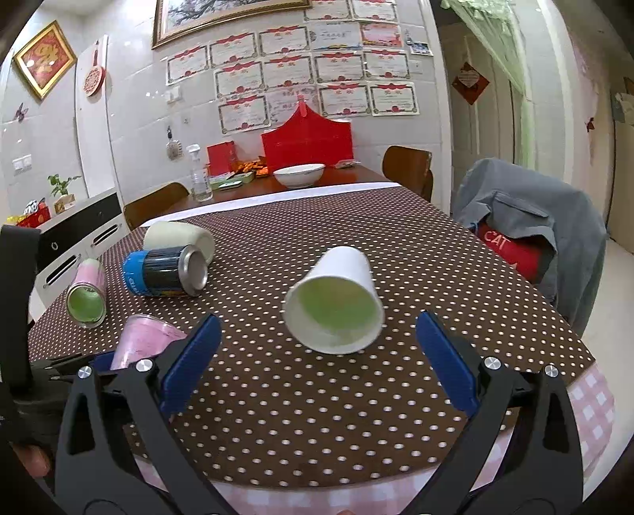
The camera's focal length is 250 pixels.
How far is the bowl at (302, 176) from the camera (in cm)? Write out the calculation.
Actual size ≈ 14.5 cm
Edges: (277, 180), (322, 173)
Apparent size = √((322 - 277)² + (180 - 173)²) = 46 px
Depth = focal length · actual size / apparent size = 250 · 14.5 / 46 = 78.8 cm
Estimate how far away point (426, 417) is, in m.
0.12
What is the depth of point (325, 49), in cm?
101.2
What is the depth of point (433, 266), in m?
0.28
